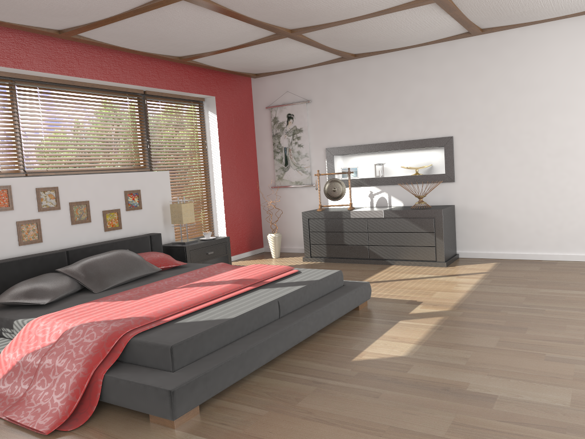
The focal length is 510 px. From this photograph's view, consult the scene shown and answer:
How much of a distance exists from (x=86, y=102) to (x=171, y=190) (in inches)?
53.6

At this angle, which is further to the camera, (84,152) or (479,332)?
(84,152)

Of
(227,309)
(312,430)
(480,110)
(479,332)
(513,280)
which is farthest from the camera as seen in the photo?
(480,110)

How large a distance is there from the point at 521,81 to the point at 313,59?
7.33ft

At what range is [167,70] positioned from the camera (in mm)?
5656

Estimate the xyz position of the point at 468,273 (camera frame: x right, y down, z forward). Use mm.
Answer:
(1711, 524, 4919)

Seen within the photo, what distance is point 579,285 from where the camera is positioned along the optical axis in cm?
419

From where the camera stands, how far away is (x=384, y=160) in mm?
6369

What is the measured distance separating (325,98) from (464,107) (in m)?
1.73

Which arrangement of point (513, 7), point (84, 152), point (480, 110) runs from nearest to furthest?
point (513, 7) → point (84, 152) → point (480, 110)

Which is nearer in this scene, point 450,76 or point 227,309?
point 227,309

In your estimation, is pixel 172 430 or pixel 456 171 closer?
pixel 172 430

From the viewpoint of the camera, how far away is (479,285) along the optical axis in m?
4.42

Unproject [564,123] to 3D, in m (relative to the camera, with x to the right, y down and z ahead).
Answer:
(2.72, -0.96, 5.07)

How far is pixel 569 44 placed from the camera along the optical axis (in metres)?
4.97

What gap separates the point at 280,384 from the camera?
104 inches

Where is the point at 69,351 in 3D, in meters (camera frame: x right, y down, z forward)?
(-1.14, 0.67, 2.58)

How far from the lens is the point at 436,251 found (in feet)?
17.5

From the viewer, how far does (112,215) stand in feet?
16.0

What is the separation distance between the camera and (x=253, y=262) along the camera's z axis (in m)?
6.36

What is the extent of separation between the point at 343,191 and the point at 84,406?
4204 mm

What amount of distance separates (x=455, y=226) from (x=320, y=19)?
9.07 feet

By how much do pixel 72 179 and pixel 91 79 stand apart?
103cm
